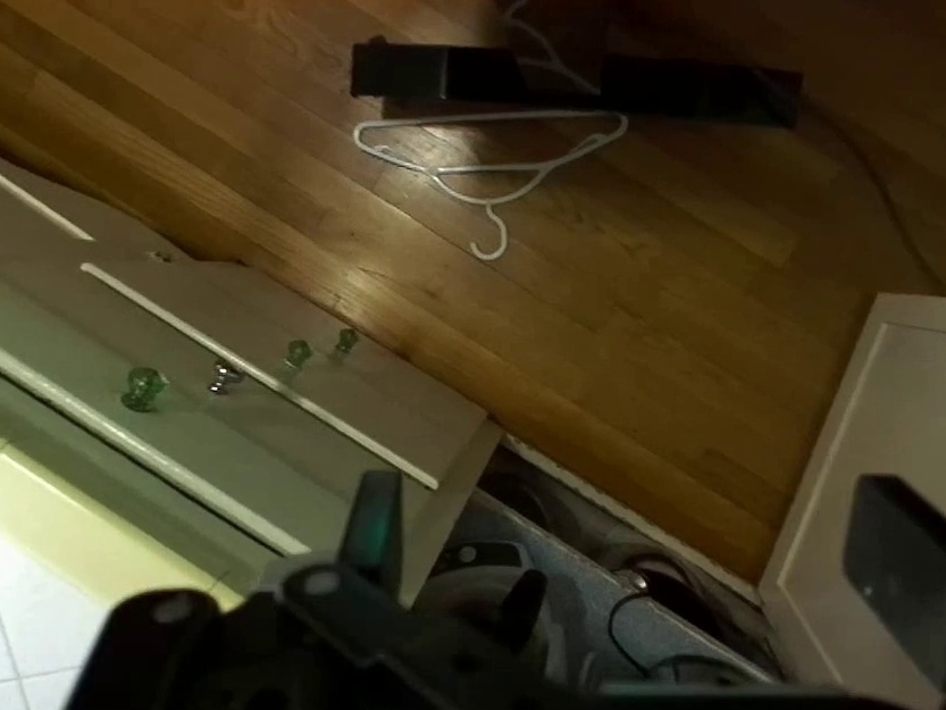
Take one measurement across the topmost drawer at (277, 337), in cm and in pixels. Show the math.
Real size: about 45.5 cm
Endpoints: (157, 262), (461, 452)
Apparent size = sqrt((461 - 157)^2 + (452 - 262)^2) = 358 px
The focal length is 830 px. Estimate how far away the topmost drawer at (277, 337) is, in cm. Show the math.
Depth = focal length * real size / apparent size = 830 * 45.5 / 358 = 105.5 cm
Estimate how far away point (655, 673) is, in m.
1.043
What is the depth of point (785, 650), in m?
1.193
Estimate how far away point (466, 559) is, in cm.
102.7
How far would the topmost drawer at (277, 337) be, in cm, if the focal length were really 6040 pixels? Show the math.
Depth = focal length * real size / apparent size = 6040 * 45.5 / 358 = 767.7 cm
